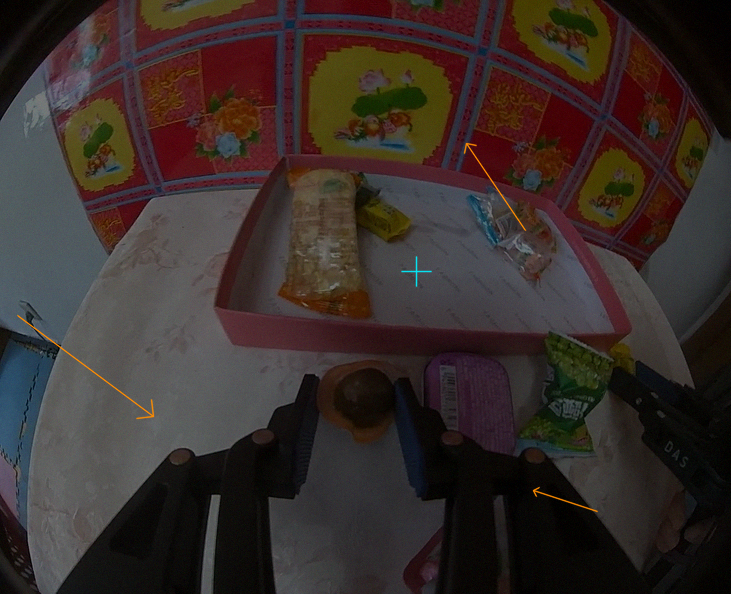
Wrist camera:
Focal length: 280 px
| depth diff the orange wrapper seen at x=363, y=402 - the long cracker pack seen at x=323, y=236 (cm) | -4.5 |
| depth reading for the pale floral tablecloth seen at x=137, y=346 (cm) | 12.9 |
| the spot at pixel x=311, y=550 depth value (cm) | 8.4 |
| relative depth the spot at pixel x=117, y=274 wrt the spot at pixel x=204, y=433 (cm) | 4.5 |
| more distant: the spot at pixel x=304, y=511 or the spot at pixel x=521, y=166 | spot at pixel x=521, y=166 |
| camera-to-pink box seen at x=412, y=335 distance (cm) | 12.4 |
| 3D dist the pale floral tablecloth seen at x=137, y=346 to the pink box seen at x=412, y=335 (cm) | 15.5 |
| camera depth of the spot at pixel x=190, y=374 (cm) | 12.6 |
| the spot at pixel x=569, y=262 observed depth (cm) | 20.9 |
